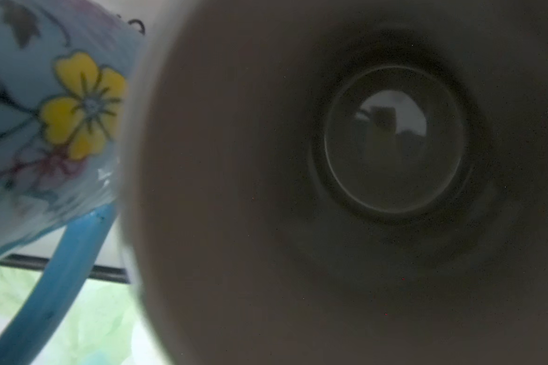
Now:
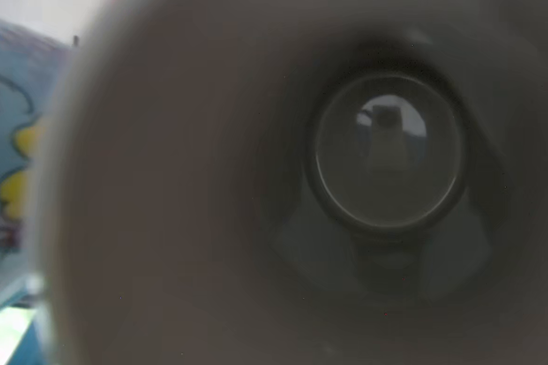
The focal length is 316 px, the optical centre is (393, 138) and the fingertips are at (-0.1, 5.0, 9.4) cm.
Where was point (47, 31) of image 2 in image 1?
out of view
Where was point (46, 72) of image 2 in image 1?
[79, 17]
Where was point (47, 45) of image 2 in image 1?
out of view
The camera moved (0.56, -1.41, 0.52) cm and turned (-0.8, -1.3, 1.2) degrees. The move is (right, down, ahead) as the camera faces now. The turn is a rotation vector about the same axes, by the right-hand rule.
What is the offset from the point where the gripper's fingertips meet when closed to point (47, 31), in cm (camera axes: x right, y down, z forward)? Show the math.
Same point in image 1: out of view, so can't triangulate
Depth ~ 14.0 cm
Right of the camera ~ -15.4 cm
Down from the camera ~ -4.5 cm
Offset = (right, down, depth) - fingertips = (-15.4, -4.5, 14.0) - (-0.1, 5.0, 9.4) = (-15.3, -9.5, 4.6) cm
Would closing now pinch that exact spot? no
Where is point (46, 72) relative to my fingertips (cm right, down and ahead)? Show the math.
Same point in image 1: (79, 17)
Lens distortion: small
Without the rotation = (79, 17) rotated by (0.8, 1.3, -1.2) degrees = (89, 21)
Parallax in y = 21 - 72 = -51 px
Pixels from centre = 21 - 138 = -117 px
Depth = (focal length * move down - pixels from centre * move ahead) / parallax = (316 * (-1.41) - (-117) * 0.52) / (-51) = (-445.56 - (-60.84)) / (-51) = -384.72 / (-51) = 7.5 cm
Right of the camera = (x - centre x) * depth / focal length = (46 - 393) * 7.5 / 316 = -8.2 cm
Down from the camera = (y - centre y) * depth / focal length = (72 - 138) * 7.5 / 316 = -1.6 cm
Offset = (right, down, depth) - fingertips = (-8.2, -1.6, 7.5) - (-0.1, 5.0, 9.4) = (-8.1, -6.6, -1.9) cm
Would closing now pinch that exact spot? no
